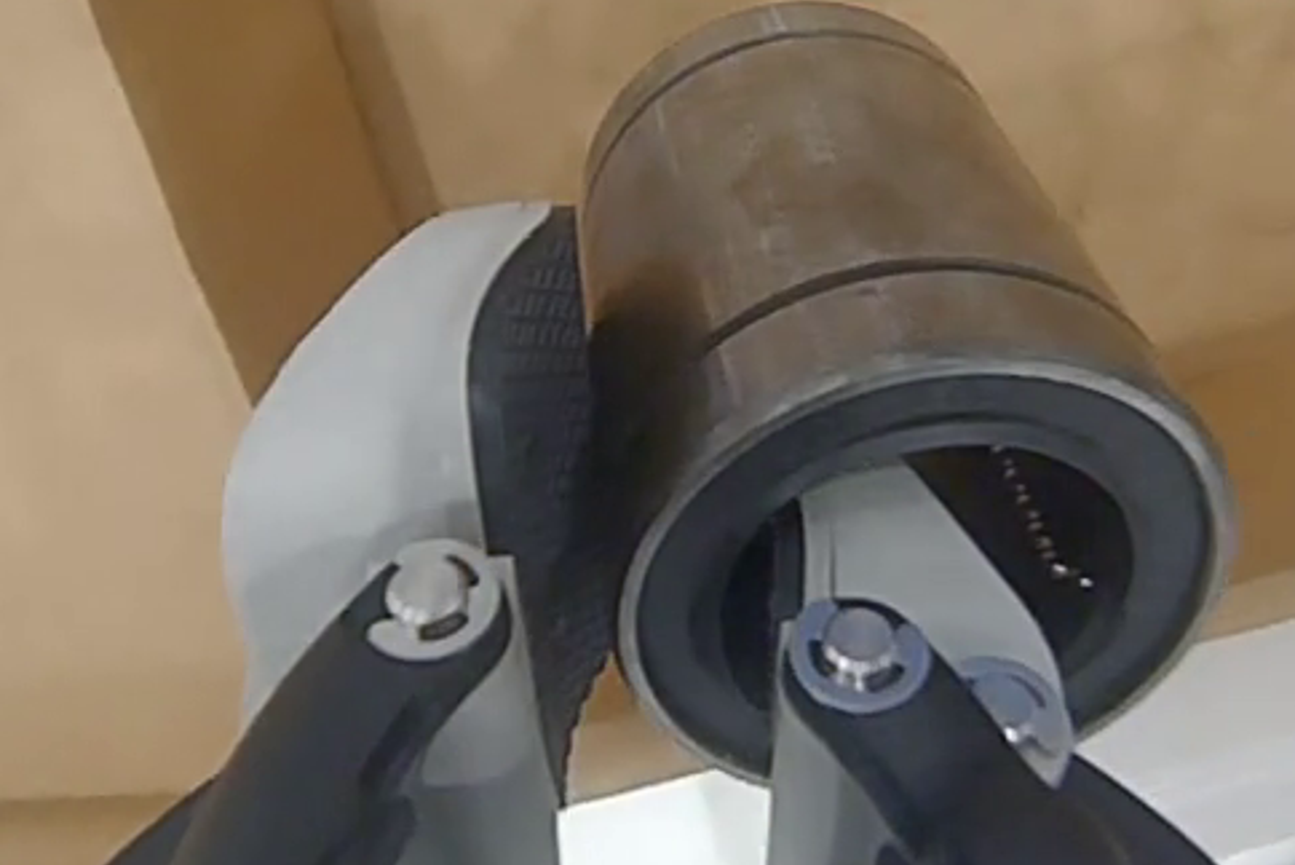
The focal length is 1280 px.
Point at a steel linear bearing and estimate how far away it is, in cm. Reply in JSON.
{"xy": [833, 266], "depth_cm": 11.5}
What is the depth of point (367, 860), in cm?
8.1
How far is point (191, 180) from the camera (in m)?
0.16
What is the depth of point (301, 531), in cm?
10.7
